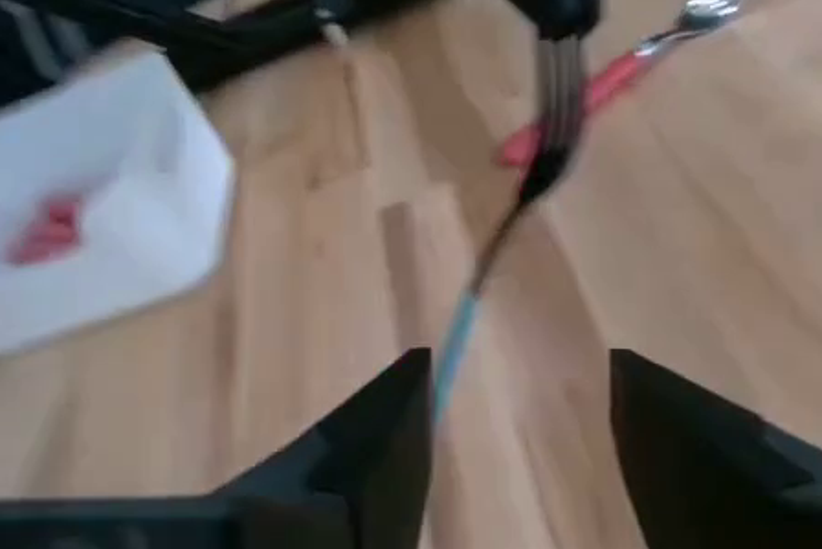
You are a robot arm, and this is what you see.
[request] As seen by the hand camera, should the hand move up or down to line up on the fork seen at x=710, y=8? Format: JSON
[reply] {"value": "up"}
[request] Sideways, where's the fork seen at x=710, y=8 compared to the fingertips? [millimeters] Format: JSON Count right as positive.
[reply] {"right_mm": 129}
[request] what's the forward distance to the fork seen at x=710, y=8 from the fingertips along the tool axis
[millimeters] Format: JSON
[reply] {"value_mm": 280}
